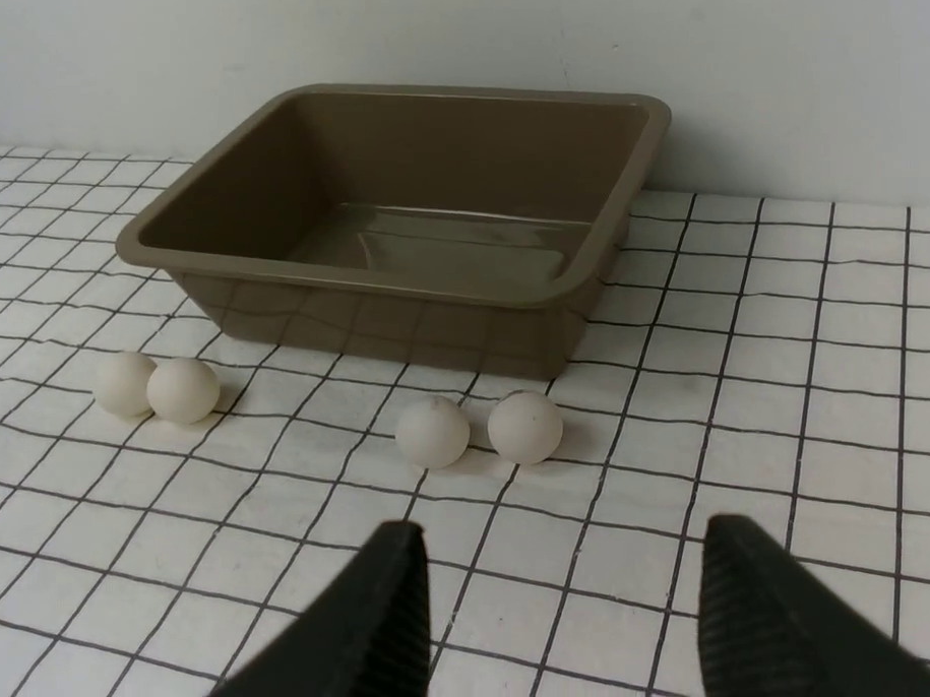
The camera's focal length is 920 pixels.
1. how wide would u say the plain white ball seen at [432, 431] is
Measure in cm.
Around 3.6 cm, I'd say.
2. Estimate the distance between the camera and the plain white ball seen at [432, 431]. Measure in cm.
Maybe 47.0 cm.
